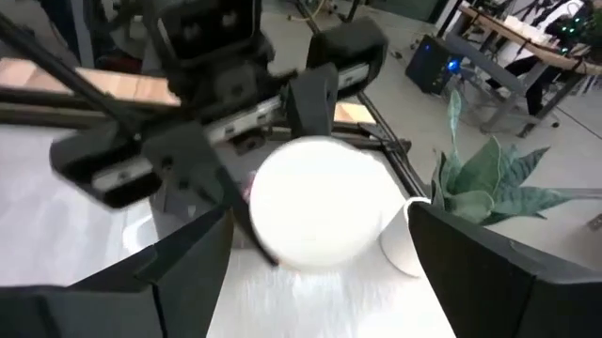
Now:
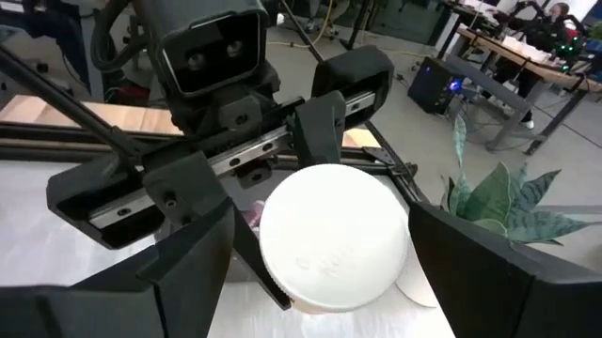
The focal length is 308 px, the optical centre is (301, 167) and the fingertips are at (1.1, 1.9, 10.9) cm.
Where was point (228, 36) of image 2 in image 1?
[223, 6]
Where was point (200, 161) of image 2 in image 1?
[197, 132]
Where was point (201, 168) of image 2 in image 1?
[197, 139]
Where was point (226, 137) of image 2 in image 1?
[221, 105]
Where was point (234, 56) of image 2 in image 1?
[229, 26]
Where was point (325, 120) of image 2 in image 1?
[318, 93]
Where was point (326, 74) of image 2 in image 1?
[320, 46]
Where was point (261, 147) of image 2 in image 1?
[255, 116]
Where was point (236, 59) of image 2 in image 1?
[231, 29]
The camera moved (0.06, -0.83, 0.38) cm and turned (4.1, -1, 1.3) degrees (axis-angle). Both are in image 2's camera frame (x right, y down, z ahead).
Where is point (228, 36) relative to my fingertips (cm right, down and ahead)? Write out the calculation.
Match in image 1: (223, 6)
Lens distortion: small
With the camera's turn undone = (223, 6) rotated by (-4.1, 1, -1.3) degrees = (228, 35)
Shift in y = 35 - 36 = -1 px, too small to triangulate
Depth by eye ≈ 13.1 cm
Right of the camera = (x - centre x) × depth / focal length = (228 - 301) × 13.1 / 308 = -3.1 cm
Down from the camera = (y - centre y) × depth / focal length = (36 - 167) × 13.1 / 308 = -5.6 cm
Offset = (right, down, depth) - fingertips = (-3.1, -5.6, 13.1) - (1.1, 1.9, 10.9) = (-4.2, -7.5, 2.2) cm
Between the fingers? no
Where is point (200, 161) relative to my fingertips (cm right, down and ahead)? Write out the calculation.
Match in image 1: (197, 132)
Lens distortion: small
With the camera's turn undone = (197, 132) rotated by (-4.1, 1, -1.3) degrees = (203, 157)
Shift in y = 157 - 161 = -4 px, too small to triangulate
Depth by eye ≈ 13.5 cm
Right of the camera = (x - centre x) × depth / focal length = (200 - 301) × 13.5 / 308 = -4.4 cm
Down from the camera = (y - centre y) × depth / focal length = (161 - 167) × 13.5 / 308 = -0.3 cm
Offset = (right, down, depth) - fingertips = (-4.4, -0.3, 13.5) - (1.1, 1.9, 10.9) = (-5.5, -2.2, 2.6) cm
Between the fingers? no
